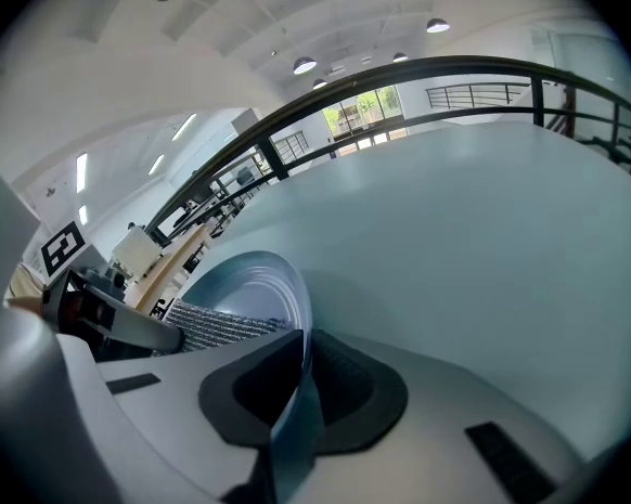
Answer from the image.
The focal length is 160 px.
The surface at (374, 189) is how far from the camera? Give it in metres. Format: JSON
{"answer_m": 0.279}

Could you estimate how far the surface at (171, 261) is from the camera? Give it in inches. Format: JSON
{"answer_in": 26.5}

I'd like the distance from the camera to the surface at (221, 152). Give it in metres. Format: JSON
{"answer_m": 0.653}

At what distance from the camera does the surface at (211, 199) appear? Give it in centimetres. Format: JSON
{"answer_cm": 212.5}

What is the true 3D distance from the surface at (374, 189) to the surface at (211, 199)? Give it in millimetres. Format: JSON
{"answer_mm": 2560}

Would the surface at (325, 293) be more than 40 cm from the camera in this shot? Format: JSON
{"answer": false}

